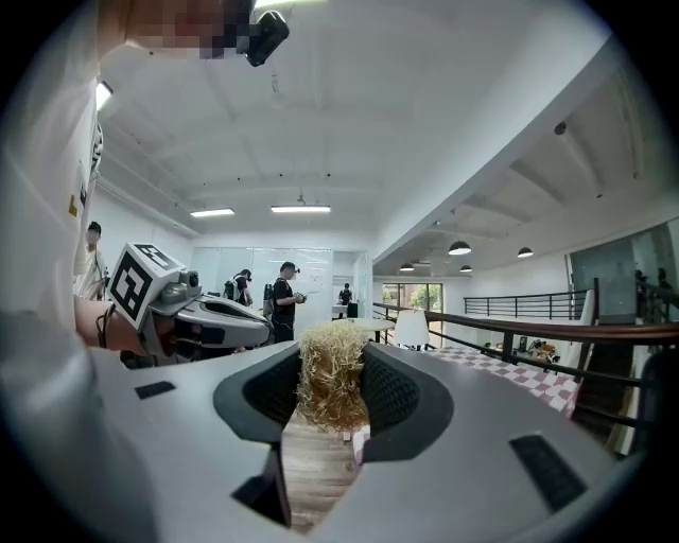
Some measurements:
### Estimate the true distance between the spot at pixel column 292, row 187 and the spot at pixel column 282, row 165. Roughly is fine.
53 cm

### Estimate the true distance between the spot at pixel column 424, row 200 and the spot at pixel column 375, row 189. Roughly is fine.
183 cm

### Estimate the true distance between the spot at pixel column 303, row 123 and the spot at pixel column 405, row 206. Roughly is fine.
210 cm

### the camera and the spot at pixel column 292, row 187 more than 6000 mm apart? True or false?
false

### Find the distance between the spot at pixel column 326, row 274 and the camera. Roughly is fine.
420 cm

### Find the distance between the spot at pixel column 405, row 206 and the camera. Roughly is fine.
231 cm

